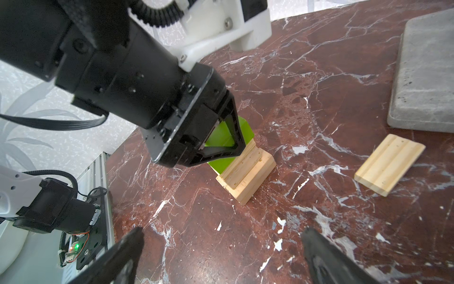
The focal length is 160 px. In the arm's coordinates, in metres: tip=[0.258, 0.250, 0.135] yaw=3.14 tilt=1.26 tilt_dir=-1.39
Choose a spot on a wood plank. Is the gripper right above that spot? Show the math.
Wood plank: pixel (398, 152)
Going straight down, the gripper lands at: (275, 264)
Error right in the image ≈ 0.151 m
Error up in the image ≈ 0.077 m
Image right, in the arm's axes = (cos(yaw), sin(yaw)) = (cos(3.14), sin(3.14)) = (-1.000, 0.002)
Image up, in the arm's axes = (-sin(yaw), cos(yaw)) = (-0.002, -1.000)
Move = error right × image right + error up × image up = 0.151 × (-1.000, 0.002) + 0.077 × (-0.002, -1.000) = (-0.151, -0.077) m
New position = tip + move = (0.258, 0.250) + (-0.151, -0.077) = (0.107, 0.173) m
Length of the move = √((-0.151)² + (-0.077)²) = 0.169 m
Lined up (within 0.02 m)? 0.169 ≥ 0.02, so no
